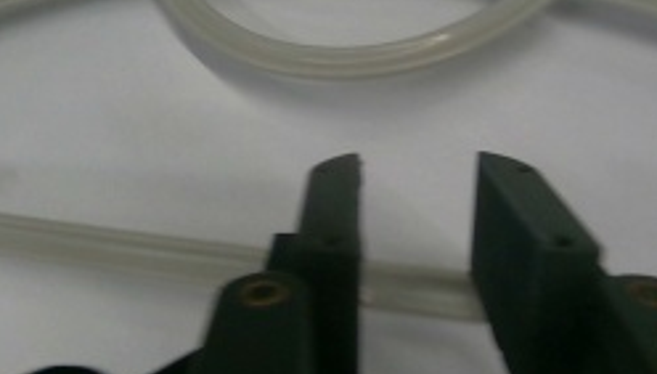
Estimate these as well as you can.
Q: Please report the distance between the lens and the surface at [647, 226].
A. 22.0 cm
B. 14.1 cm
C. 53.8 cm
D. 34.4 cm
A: B. 14.1 cm
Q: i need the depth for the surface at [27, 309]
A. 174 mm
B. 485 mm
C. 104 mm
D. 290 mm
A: A. 174 mm
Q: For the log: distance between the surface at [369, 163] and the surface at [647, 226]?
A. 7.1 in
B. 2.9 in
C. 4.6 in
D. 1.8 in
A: B. 2.9 in
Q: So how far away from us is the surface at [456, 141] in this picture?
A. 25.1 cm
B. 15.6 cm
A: B. 15.6 cm
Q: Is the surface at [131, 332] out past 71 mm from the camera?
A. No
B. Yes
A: B. Yes
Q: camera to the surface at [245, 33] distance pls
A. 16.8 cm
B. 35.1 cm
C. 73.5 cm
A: A. 16.8 cm
